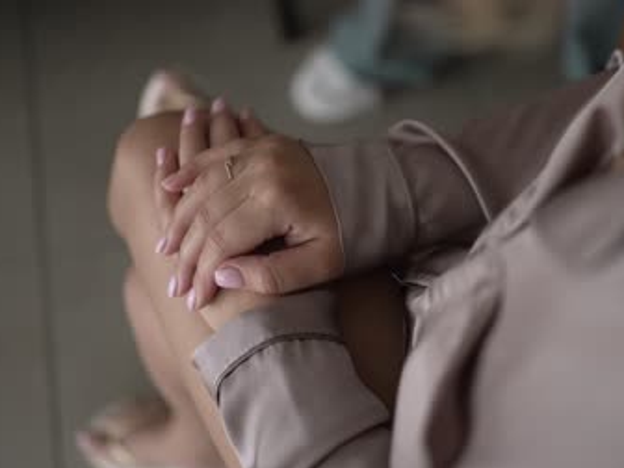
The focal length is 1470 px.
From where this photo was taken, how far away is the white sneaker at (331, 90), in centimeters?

217.4

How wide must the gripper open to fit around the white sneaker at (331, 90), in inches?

3.7

